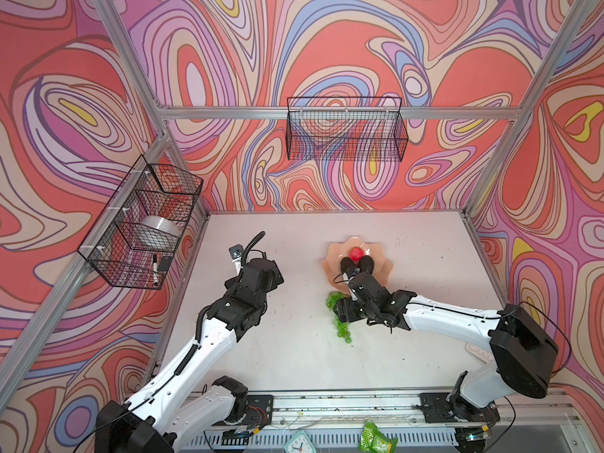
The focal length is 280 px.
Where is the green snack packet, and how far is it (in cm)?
(372, 439), 70.1 cm
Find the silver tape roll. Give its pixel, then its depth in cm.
(159, 231), 70.8 cm
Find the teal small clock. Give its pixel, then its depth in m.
(300, 442), 0.684 m
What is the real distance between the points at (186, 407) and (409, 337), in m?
0.633
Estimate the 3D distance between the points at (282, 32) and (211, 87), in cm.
27.5
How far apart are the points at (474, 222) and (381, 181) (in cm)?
47.5
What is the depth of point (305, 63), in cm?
83.4
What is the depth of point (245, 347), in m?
0.859
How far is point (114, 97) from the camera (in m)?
0.746
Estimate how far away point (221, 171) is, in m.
1.110
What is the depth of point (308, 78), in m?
0.872
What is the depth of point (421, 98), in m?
0.920
